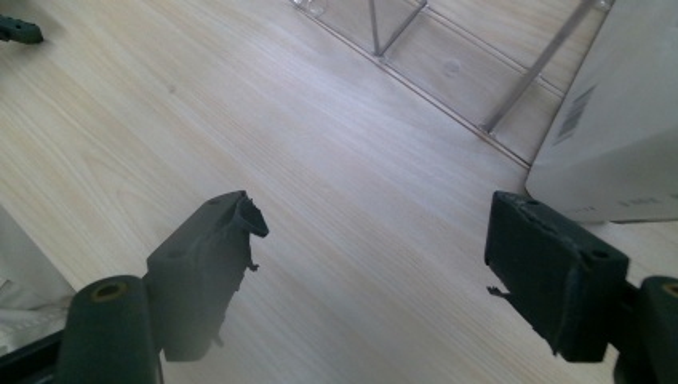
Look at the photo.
Which is the closer of the two, the surface at <224, 191> or the surface at <403, 312>?
A) the surface at <403, 312> B) the surface at <224, 191>
=> A
Find the distance between the surface at <624, 226> and the camera.
A) 0.04 m B) 0.09 m C) 0.18 m D) 0.38 m
=> C
Distance of the surface at <442, 228> from the lens?
A) 0.20 m B) 0.42 m C) 0.09 m D) 0.04 m
=> A
